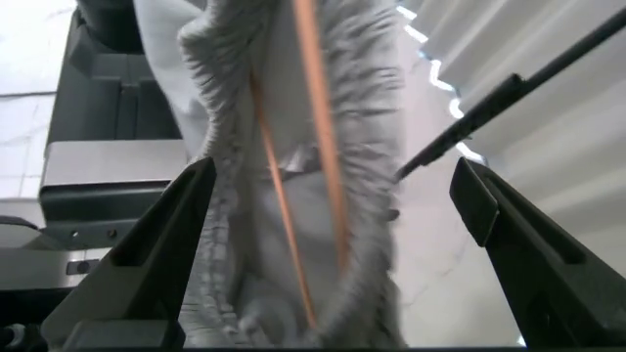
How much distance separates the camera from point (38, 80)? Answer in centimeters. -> 101.9 centimeters
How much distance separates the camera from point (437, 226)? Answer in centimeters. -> 125.1 centimeters
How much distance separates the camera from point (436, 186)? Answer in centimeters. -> 133.1 centimeters
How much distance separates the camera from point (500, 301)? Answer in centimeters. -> 118.2 centimeters
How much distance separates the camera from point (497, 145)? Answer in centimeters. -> 135.9 centimeters
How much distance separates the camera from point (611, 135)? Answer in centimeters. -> 94.8 centimeters
